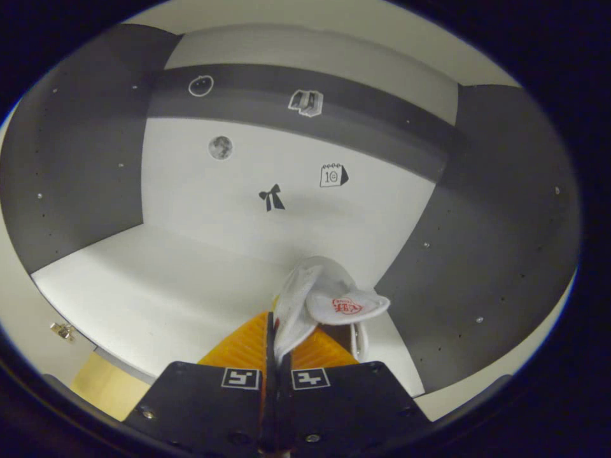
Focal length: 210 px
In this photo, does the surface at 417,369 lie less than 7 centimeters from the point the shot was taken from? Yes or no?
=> No.
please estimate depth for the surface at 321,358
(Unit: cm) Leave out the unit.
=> 8.7
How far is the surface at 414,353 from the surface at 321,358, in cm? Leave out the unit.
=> 17.9
